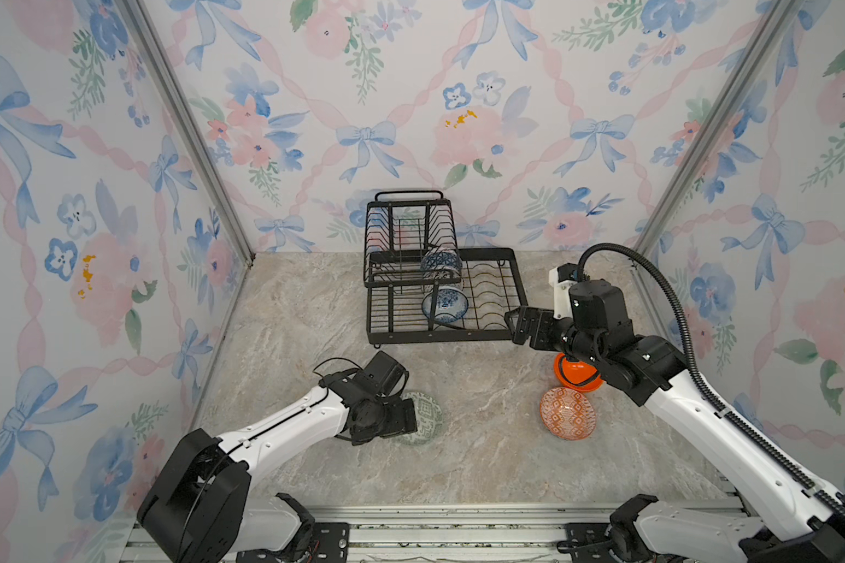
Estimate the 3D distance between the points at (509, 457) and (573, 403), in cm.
19.0
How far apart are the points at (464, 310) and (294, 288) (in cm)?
48.2
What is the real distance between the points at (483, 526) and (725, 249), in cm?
79.6
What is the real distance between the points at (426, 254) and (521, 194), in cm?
30.2
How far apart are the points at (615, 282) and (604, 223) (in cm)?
17.1
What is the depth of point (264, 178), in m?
1.06
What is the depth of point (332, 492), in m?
0.82
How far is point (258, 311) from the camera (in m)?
1.10
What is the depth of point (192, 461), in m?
0.43
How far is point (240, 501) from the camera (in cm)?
43.1
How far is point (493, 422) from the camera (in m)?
0.91
